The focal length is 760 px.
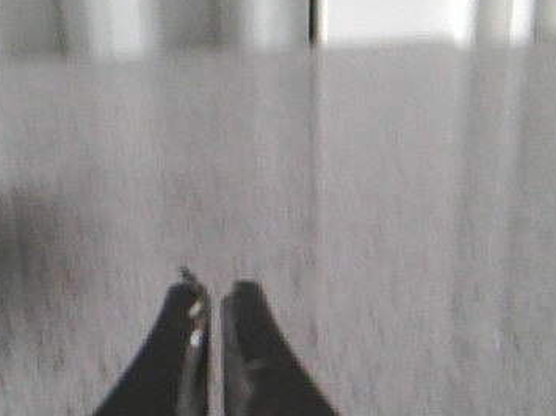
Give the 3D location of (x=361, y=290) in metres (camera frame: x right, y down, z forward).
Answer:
(0.033, 0.033, 0.323)

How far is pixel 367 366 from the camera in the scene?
280 mm

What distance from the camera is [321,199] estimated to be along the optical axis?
39.7cm

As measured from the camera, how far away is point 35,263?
0.336 metres

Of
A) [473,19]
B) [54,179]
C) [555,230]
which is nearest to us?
[555,230]

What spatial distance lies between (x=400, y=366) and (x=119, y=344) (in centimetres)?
10.1

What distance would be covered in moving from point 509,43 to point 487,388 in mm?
465

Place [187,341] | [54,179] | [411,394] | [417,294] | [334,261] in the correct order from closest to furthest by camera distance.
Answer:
[187,341] < [411,394] < [417,294] < [334,261] < [54,179]

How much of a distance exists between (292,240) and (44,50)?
38.9 centimetres

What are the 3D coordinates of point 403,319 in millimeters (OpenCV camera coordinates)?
(47, 42, 306)

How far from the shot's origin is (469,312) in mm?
311

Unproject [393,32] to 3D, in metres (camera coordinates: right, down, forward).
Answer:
(0.100, -0.152, 0.660)

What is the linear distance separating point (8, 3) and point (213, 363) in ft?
1.564

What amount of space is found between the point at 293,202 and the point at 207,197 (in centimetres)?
4.4

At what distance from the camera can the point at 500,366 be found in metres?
0.282

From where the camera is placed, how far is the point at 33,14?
63.0 centimetres

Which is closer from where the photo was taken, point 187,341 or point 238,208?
point 187,341

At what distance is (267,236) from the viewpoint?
361mm

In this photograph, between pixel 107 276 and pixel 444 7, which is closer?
pixel 107 276

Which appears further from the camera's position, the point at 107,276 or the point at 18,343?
the point at 107,276

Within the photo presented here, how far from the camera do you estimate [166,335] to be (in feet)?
0.318

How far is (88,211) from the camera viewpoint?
0.380 m

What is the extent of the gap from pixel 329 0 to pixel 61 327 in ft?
1.403
